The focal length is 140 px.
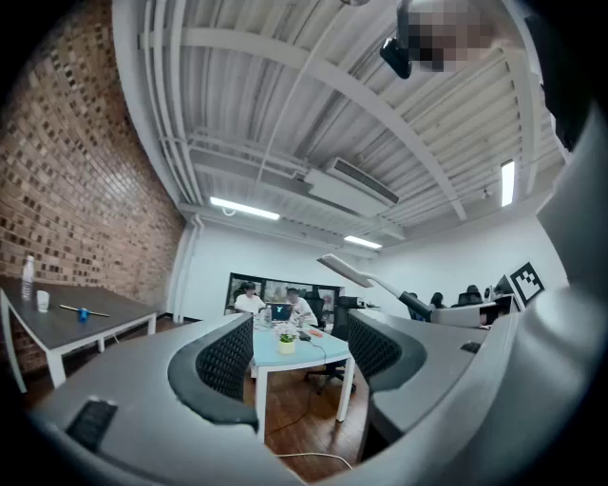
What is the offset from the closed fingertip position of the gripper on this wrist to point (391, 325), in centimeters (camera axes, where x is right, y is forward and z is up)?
(5.1, -3.1, -0.3)

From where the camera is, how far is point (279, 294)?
3683mm

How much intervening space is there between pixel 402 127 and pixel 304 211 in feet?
7.98

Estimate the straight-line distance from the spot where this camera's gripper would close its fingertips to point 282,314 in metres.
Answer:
2.21

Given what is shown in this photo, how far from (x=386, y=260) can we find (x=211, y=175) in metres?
5.12

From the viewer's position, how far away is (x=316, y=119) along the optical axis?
1426mm

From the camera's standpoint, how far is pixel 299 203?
296.5cm

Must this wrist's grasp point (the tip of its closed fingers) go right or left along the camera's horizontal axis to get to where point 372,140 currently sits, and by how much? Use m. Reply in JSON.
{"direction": "right", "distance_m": 0.920}

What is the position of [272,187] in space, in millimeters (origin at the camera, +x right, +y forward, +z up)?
(-517, 2292, 897)

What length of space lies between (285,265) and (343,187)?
2616mm

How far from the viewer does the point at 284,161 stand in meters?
1.86

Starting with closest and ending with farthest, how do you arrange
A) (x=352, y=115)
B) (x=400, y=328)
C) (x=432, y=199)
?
(x=400, y=328)
(x=352, y=115)
(x=432, y=199)

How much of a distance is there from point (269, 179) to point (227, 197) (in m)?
1.43

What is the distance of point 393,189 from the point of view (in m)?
2.36

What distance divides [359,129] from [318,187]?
1016 mm

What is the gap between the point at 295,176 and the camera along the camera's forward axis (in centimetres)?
231.0

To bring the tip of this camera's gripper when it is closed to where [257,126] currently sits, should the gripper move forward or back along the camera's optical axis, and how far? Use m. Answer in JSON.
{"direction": "forward", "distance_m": 1.437}

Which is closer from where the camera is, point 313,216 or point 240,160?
point 240,160

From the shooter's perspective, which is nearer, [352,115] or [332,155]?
[352,115]

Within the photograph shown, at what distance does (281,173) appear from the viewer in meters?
2.07

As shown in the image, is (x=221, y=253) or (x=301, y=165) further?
(x=221, y=253)

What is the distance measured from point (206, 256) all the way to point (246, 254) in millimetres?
1012

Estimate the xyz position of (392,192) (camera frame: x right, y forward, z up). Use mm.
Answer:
(1603, 2261, 875)

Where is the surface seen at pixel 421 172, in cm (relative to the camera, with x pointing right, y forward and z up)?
(192.8, 182.6, 112.6)

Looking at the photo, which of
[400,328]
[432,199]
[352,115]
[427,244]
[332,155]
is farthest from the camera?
[427,244]

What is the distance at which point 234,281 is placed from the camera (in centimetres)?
332.2

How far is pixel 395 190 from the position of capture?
2.37 meters
